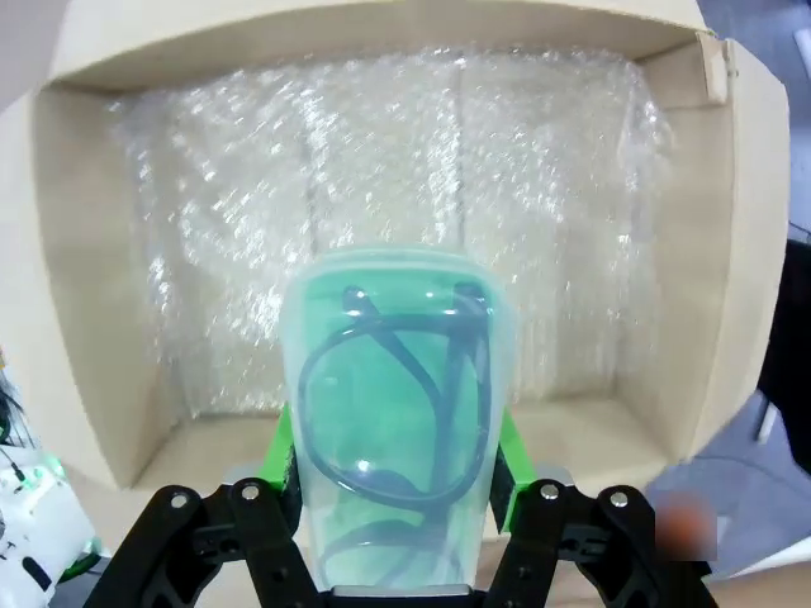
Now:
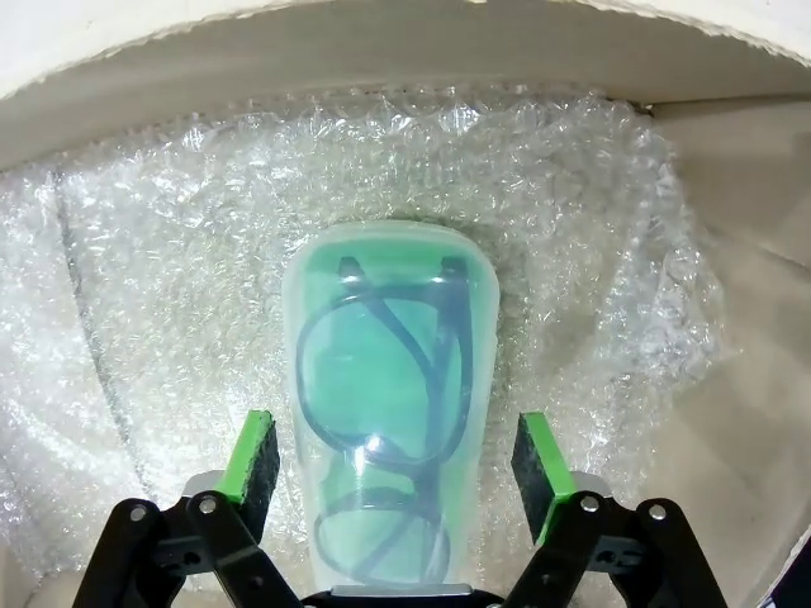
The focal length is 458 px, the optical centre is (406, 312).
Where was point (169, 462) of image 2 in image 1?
hidden
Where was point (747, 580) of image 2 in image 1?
[721, 270]
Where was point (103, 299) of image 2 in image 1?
[329, 147]
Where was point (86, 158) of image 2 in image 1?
[331, 62]
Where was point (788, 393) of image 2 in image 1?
[708, 163]
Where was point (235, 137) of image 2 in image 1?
[431, 60]
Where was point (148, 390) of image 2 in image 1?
[351, 208]
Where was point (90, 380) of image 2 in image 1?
[301, 207]
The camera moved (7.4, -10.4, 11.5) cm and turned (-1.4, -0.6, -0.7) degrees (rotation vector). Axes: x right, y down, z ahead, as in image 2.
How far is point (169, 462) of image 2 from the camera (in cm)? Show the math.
Same point in image 1: hidden, so can't triangulate
Depth by eye ≈ 17.7 cm
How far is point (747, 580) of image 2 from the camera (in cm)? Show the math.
Same point in image 1: (721, 270)
Lens distortion: too large to triangulate
Depth by eye ≈ 8.9 cm
